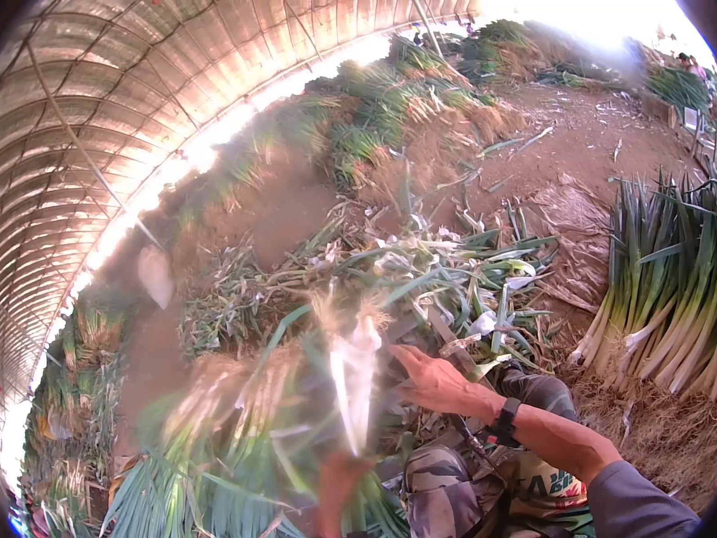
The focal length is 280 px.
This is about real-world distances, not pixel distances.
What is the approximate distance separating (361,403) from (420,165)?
1384 millimetres

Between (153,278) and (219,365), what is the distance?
6.704 ft

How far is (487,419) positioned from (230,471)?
2.184 ft

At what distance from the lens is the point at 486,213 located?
123.4cm

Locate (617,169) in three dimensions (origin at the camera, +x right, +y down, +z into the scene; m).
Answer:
(1.349, -0.540, 0.882)

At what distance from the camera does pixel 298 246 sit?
166.0 centimetres

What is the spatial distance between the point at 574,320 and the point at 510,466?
0.62 m

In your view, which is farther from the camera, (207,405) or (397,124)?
(397,124)

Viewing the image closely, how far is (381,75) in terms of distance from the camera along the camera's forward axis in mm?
1768

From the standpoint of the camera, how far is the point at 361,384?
48.6 centimetres

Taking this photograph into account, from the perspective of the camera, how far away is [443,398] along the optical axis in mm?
364

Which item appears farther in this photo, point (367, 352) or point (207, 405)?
point (207, 405)

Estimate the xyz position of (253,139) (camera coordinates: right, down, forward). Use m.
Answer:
(-0.934, -1.168, 2.154)

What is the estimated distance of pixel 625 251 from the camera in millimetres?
597

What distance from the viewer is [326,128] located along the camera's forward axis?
213.7cm

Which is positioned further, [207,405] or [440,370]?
[207,405]

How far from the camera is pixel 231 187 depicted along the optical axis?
222.7 centimetres

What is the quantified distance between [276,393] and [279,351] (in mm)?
127

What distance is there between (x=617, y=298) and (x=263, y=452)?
1.15 meters

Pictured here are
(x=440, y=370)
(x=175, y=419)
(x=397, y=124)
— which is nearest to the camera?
(x=440, y=370)

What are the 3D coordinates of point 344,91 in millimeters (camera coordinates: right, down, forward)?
(-123, -1600, 2111)

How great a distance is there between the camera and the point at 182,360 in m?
1.57

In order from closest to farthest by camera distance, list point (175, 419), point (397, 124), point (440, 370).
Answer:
point (440, 370) < point (175, 419) < point (397, 124)
